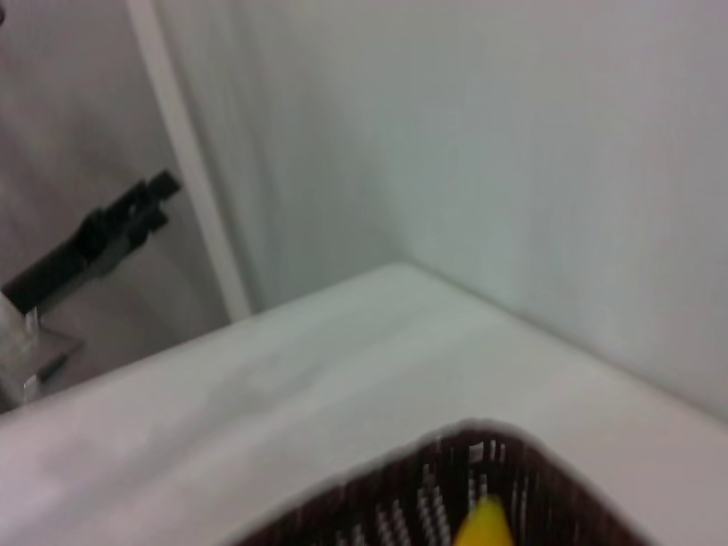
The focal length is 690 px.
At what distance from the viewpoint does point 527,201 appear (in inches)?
22.45

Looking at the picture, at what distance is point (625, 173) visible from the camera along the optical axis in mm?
470

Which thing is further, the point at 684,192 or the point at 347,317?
the point at 347,317

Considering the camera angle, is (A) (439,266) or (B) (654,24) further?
(A) (439,266)

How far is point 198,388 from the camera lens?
0.64m

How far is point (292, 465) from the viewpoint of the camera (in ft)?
1.67

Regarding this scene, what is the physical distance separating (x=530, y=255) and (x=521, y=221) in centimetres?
3.2

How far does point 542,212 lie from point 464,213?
0.11 meters

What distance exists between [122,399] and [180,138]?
2.157 ft

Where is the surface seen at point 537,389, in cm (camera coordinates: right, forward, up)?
(12.8, 53.4, -8.9)

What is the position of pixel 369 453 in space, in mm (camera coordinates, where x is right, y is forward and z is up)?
(-2, 505, -131)

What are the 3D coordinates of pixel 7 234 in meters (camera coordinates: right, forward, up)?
(-0.609, 1.163, 0.066)

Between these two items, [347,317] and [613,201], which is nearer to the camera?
[613,201]

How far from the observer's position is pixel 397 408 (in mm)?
547

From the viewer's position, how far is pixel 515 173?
56.9cm

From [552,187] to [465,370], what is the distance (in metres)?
0.17

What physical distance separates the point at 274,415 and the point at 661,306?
0.31 m

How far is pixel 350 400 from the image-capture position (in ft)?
1.87

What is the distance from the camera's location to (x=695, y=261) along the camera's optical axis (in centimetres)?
44.8

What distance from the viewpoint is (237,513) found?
47.7 centimetres

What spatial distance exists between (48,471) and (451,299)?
0.39 metres
